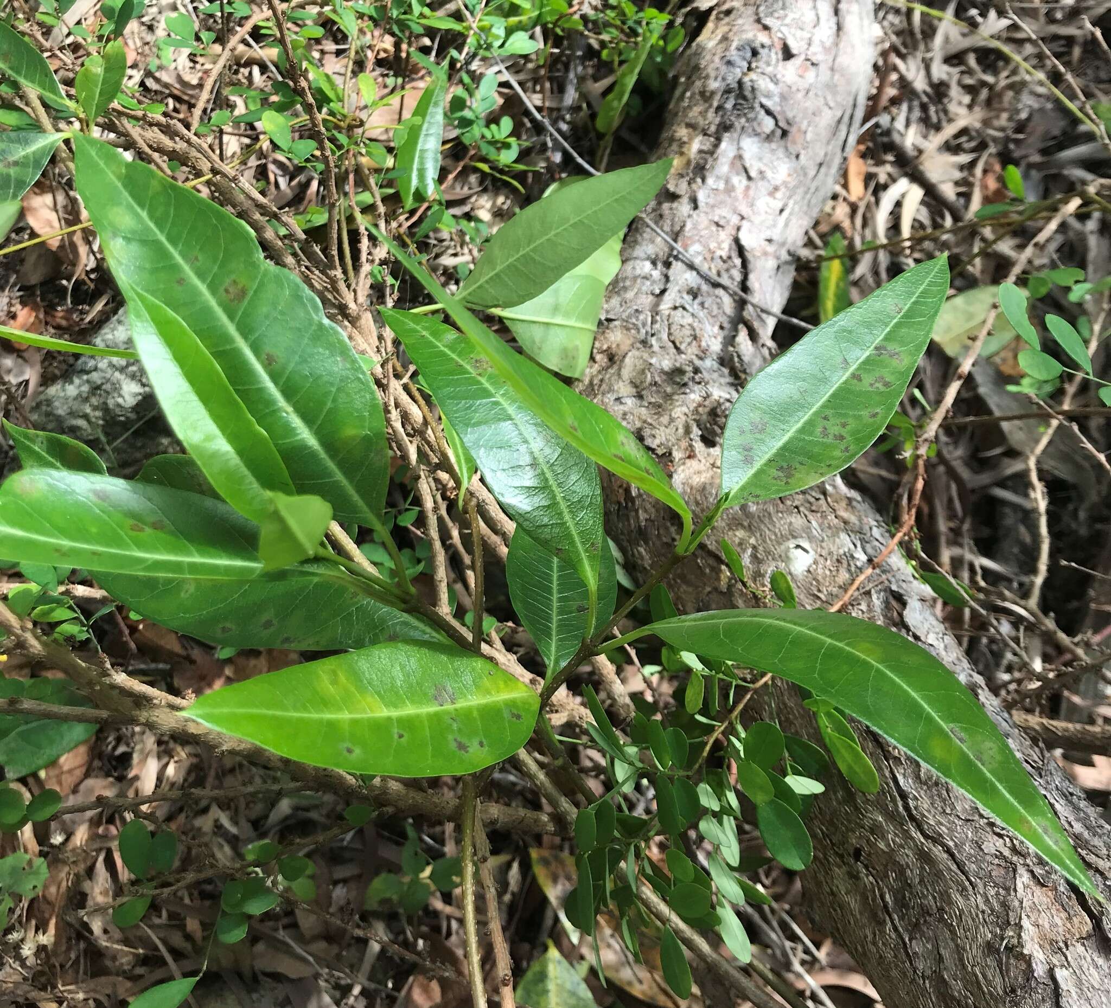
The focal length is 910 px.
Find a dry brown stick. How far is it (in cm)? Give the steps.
Location: (950, 400)
Opposite edges: (840, 610), (1073, 197)
Span in pixels = √((1073 − 840)² + (610 − 197)²) = 474 px
True span ≈ 17.0 cm
Distance from the camera = focal length × true span ÷ span in pixels = 910 × 17.0 ÷ 474 = 32.6 cm
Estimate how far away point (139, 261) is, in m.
0.17
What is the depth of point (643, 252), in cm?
39.9
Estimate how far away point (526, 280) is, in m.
0.23
